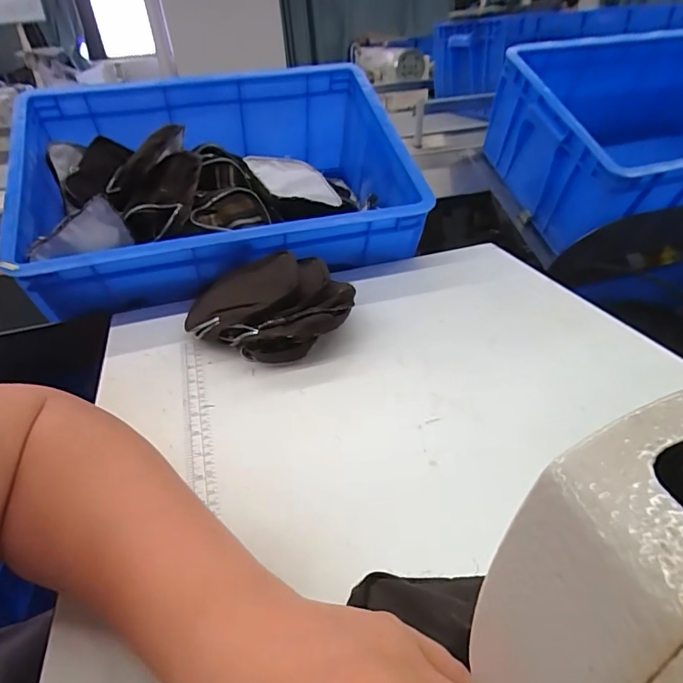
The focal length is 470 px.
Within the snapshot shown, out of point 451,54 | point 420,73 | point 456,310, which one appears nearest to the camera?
point 456,310

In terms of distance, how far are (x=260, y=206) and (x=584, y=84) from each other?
0.776 metres

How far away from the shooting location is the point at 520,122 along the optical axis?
2.789 feet

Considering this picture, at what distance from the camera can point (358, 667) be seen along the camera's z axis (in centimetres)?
17.5

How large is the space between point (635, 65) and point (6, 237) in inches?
45.57

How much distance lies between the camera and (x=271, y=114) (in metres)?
0.789

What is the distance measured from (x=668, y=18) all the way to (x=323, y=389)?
4.071 feet

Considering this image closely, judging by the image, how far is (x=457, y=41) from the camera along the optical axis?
3.912 ft

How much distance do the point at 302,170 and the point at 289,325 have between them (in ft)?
1.125

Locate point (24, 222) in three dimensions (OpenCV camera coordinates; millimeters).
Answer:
(-371, -140, 552)

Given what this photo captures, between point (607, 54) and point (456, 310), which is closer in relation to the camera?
point (456, 310)

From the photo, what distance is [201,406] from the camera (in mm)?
423

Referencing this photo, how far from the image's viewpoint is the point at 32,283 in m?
0.526

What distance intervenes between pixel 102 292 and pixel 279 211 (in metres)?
0.243

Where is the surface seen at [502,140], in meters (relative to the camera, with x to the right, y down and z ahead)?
(0.317, -0.396, 0.929)

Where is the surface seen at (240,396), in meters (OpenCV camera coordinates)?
(-0.093, 0.051, 0.433)

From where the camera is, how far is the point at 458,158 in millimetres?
960

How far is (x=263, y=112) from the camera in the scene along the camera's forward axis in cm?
78.1

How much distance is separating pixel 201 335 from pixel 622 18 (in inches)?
45.35

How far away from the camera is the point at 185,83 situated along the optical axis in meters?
0.726

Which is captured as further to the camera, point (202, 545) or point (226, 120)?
point (226, 120)

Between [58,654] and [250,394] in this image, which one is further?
[250,394]

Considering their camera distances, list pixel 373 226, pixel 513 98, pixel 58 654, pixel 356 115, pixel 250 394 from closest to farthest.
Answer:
pixel 58 654 < pixel 250 394 < pixel 373 226 < pixel 356 115 < pixel 513 98
